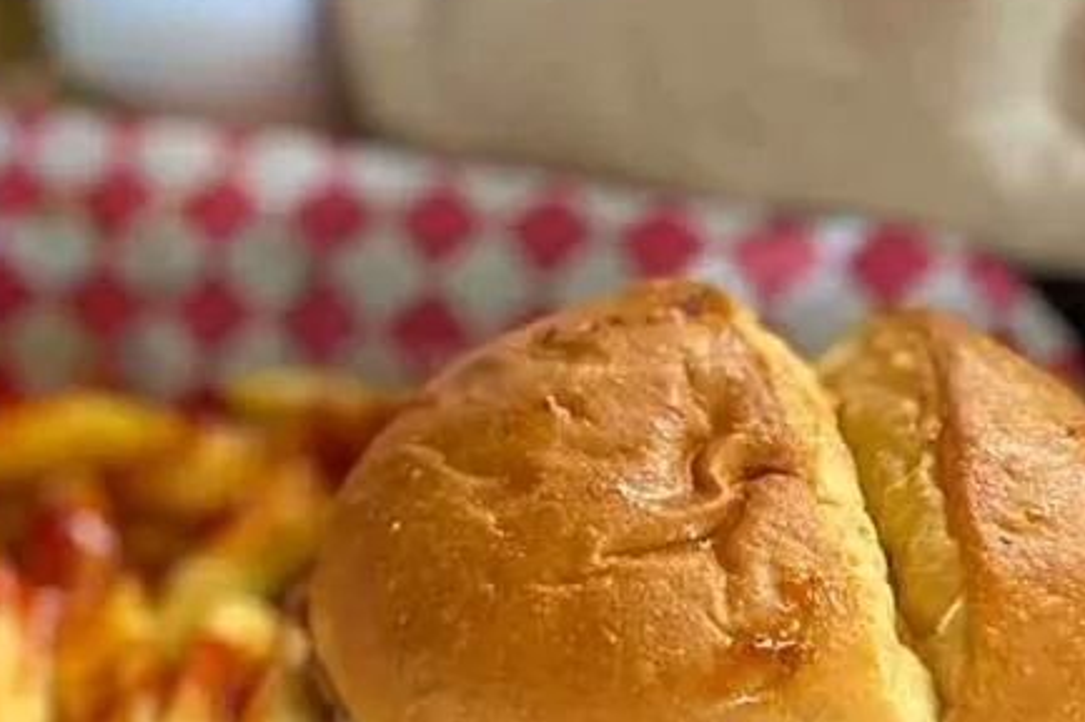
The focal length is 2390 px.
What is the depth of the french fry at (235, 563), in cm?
35.3
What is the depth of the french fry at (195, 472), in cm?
37.0
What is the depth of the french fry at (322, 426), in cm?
37.8
